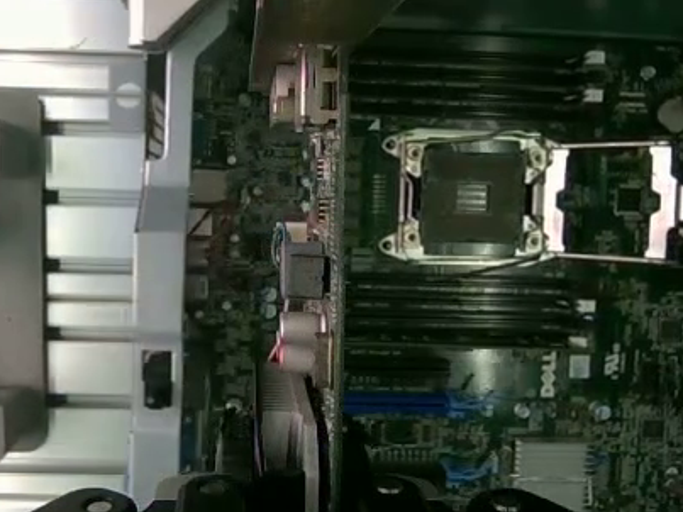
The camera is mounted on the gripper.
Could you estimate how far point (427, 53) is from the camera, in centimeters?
about 37.2 centimeters
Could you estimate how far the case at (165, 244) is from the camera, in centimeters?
about 21.4 centimeters
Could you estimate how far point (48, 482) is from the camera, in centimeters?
about 37.8 centimeters
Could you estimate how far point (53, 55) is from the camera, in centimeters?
about 36.2 centimeters
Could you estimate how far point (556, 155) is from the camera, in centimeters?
about 37.8 centimeters
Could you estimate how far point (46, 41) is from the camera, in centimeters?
about 36.0 centimeters
